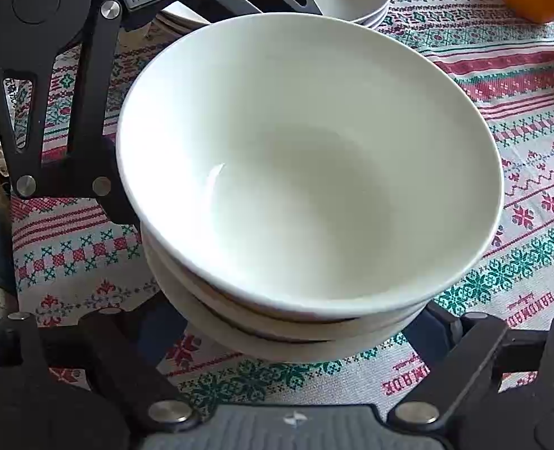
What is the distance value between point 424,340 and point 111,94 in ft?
0.775

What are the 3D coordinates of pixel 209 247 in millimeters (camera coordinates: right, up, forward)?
(-20, -7, 126)

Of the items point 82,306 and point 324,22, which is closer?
point 324,22

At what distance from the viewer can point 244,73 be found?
0.132 metres

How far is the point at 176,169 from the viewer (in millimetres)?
124

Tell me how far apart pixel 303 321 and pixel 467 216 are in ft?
0.176

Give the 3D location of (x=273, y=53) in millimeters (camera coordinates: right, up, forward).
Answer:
(-2, 57, 133)

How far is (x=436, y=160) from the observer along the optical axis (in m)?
0.126

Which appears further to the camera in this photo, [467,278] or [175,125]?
[467,278]

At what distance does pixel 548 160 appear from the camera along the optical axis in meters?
0.242

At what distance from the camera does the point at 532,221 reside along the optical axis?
217 mm

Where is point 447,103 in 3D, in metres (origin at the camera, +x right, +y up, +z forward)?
(0.055, 0.039, 0.124)

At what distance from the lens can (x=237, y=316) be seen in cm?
9.3

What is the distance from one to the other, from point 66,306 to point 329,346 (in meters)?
0.136

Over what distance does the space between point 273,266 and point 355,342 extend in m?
0.038

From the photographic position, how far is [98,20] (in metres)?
0.123

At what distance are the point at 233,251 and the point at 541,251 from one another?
0.183 m

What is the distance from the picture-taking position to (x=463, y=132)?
11.9 cm

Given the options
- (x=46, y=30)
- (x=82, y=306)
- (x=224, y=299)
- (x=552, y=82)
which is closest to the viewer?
(x=224, y=299)

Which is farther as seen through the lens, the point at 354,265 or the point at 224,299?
the point at 354,265

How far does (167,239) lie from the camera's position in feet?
0.271

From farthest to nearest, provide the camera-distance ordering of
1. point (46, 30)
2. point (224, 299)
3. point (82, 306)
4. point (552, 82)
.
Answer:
point (552, 82) > point (82, 306) > point (46, 30) > point (224, 299)

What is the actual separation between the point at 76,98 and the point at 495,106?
26.8 cm
